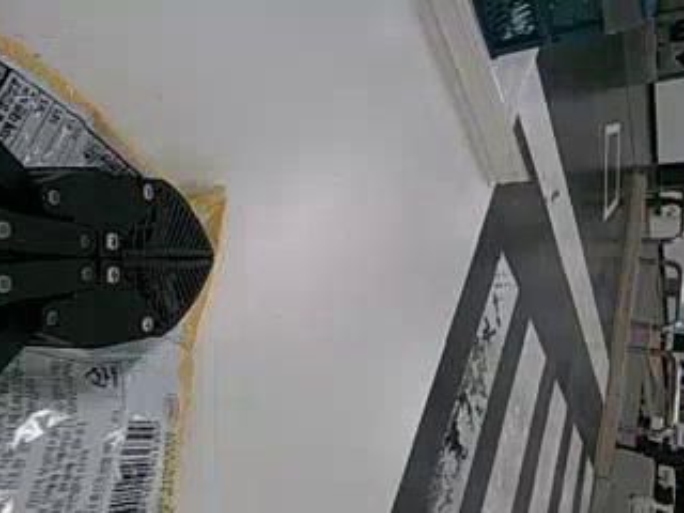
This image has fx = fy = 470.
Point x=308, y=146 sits thirty centimetres from the camera.
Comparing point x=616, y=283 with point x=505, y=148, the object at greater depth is point x=616, y=283.
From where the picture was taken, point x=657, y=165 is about eight hundred ninety-one centimetres away.
